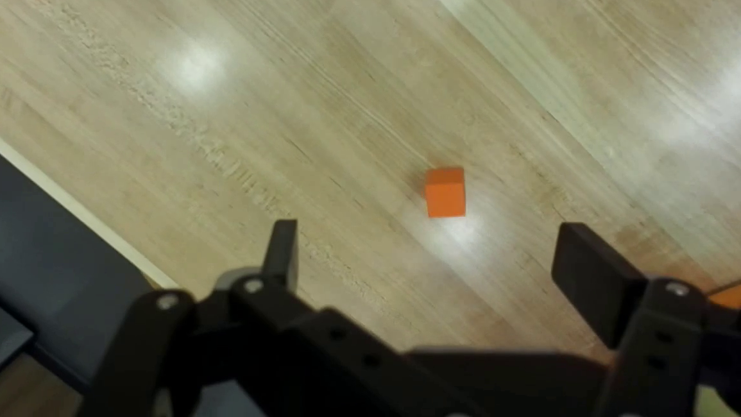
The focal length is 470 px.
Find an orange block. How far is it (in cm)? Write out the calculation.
Pixel: (446, 192)
Edges: (443, 167), (446, 217)
Size in pixels = sqrt((446 - 443)**2 + (217 - 167)**2) = 50 px
Real size ~ 3.6 cm
Distance from the camera = focal length * real size / size in pixels = 470 * 3.6 / 50 = 33.8 cm
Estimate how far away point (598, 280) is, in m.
0.134
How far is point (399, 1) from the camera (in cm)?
30.1
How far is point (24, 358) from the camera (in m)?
2.164
